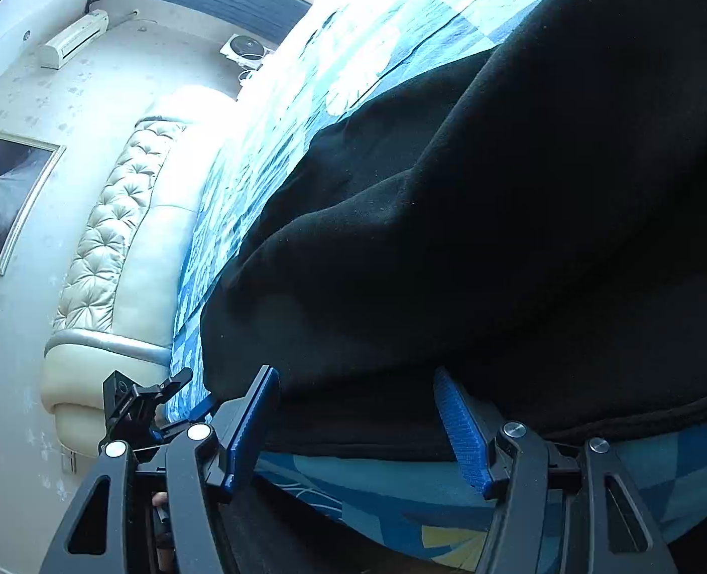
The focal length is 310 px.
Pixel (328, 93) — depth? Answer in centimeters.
approx. 36.4 centimeters
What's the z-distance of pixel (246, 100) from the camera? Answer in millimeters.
approx. 1284 millimeters
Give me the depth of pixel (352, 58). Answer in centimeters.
approx. 34.2 centimeters
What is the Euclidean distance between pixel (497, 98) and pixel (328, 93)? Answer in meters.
approx. 0.365 meters
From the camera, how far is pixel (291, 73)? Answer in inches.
approx. 25.7 inches
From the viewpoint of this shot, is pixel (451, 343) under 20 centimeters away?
yes
